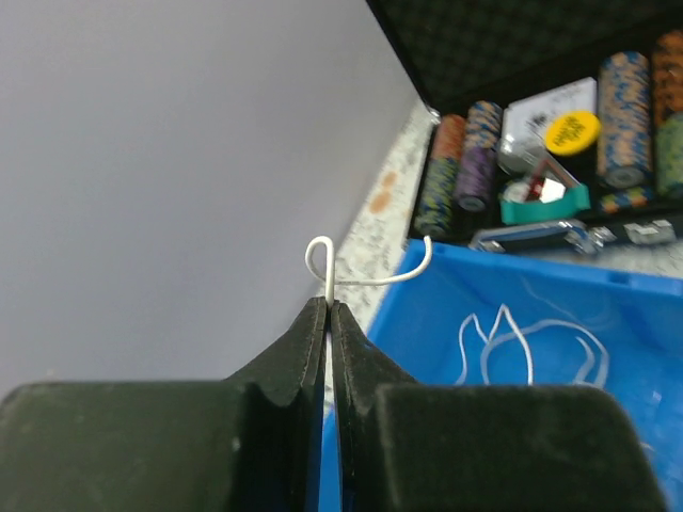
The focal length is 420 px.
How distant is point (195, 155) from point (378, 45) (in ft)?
1.106

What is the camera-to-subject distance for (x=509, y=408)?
0.033 metres

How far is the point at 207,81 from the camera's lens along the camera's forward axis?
48.8cm

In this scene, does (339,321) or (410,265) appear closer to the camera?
(339,321)

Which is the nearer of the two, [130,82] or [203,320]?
[130,82]

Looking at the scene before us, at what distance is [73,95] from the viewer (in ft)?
1.345

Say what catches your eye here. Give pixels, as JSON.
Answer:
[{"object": "thin white cable", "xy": [330, 271]}]

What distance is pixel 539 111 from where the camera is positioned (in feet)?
1.519

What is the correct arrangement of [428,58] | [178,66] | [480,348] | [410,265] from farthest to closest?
[428,58]
[178,66]
[480,348]
[410,265]

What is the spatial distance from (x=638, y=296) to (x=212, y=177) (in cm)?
44.0

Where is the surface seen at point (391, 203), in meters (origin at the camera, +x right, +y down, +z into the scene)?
(0.084, -0.082, 0.608)

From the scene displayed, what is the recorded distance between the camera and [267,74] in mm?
531

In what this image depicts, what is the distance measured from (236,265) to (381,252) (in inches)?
7.66

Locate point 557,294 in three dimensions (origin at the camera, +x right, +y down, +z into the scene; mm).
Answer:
(163, 25, 302)

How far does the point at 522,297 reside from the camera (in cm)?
34.4

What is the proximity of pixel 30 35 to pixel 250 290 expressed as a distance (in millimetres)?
353

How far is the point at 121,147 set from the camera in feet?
1.457

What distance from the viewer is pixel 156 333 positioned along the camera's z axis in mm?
500
